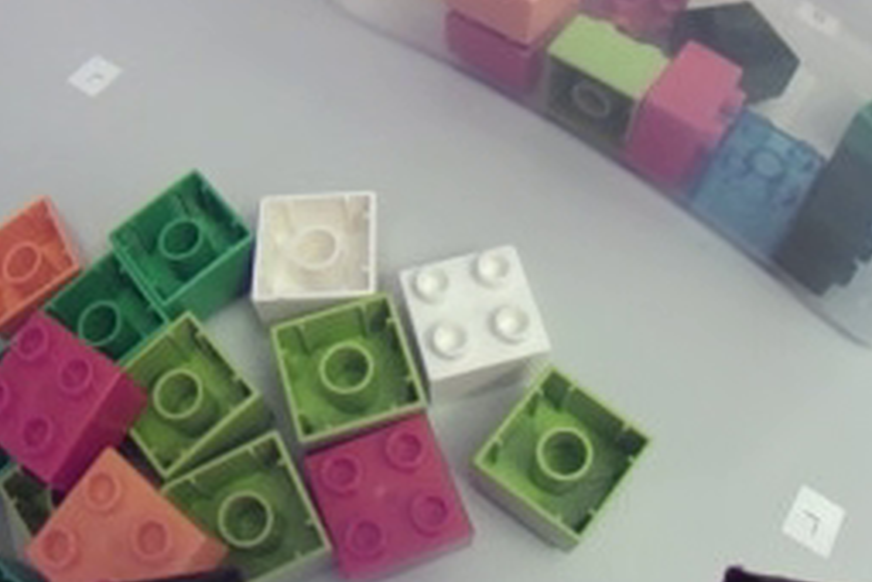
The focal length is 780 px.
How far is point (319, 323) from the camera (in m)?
0.19
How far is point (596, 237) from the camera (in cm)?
22.7
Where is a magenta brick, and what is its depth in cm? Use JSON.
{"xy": [381, 481], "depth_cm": 17.8}
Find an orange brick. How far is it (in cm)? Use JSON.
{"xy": [117, 535], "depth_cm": 14.7}
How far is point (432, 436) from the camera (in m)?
0.18
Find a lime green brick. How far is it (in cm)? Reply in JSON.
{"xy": [565, 446], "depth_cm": 18.9}
